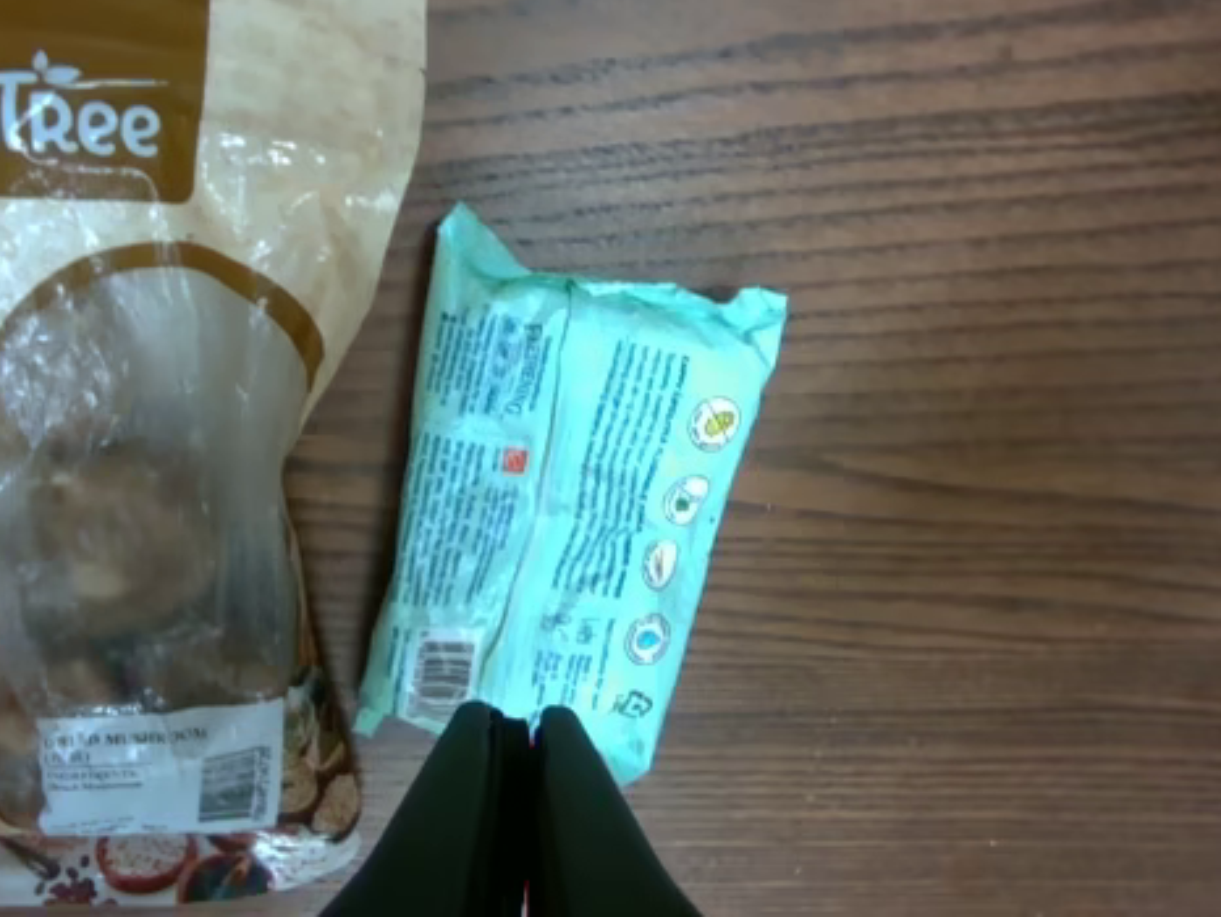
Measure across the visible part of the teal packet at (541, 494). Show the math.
Real span ~ 7.6 cm
Edges: (408, 469), (717, 528)
Span in pixels = sqrt((717 - 408)**2 + (528 - 469)**2) = 315 px
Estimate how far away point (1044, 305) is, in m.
0.22
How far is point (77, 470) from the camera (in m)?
0.17
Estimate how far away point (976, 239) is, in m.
0.21
